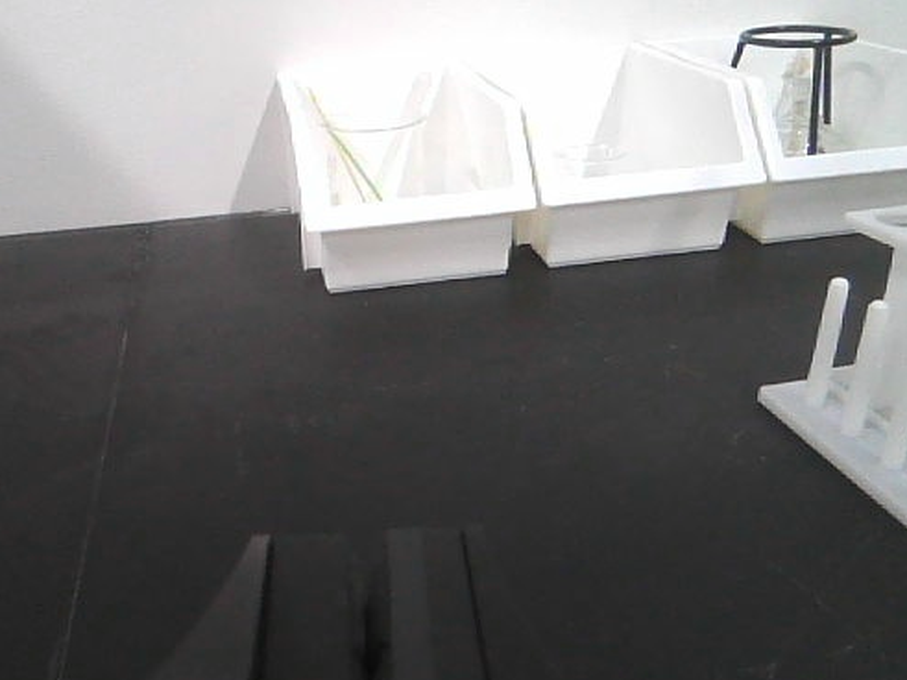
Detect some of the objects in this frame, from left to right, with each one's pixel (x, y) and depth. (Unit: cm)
1. white plastic bin: [405, 172]; 77.2 cm
2. white plastic bin: [638, 150]; 76.2 cm
3. clear plastic bottle: [793, 109]; 69.2 cm
4. black ring stand: [822, 39]; 65.3 cm

